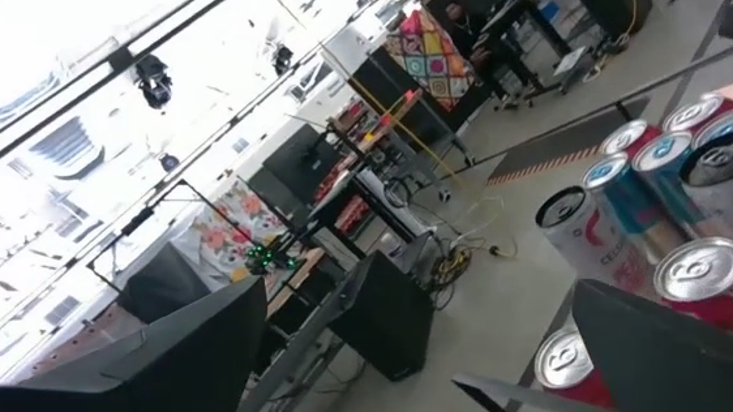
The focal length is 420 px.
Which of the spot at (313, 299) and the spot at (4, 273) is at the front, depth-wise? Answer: spot at (313, 299)
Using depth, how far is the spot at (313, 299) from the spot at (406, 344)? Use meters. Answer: 0.84
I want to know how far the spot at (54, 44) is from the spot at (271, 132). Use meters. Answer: 1.86
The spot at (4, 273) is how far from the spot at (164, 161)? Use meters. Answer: 1.50
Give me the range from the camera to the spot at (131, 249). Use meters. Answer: 3.80
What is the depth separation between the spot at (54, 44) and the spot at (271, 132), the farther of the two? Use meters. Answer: 1.31
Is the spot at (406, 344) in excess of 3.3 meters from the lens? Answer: No.
